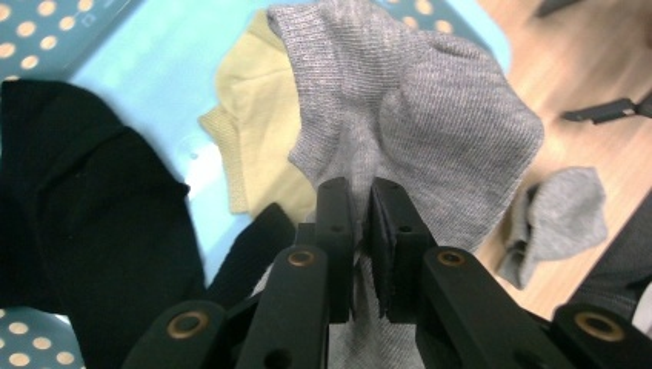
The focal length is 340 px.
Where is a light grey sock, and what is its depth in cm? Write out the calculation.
Pixel: (557, 219)
Edge pixels: (508, 249), (603, 192)
Size in the image = sqrt((603 - 508)**2 + (249 - 192)**2) = 111 px
Physical size ~ 7.7 cm
Depth = focal length * physical size / size in the image = 340 * 7.7 / 111 = 23.6 cm
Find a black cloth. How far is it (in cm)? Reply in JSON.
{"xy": [618, 279], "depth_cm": 38.5}
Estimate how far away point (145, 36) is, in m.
0.21
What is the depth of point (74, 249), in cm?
19.4
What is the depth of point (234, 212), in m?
0.22
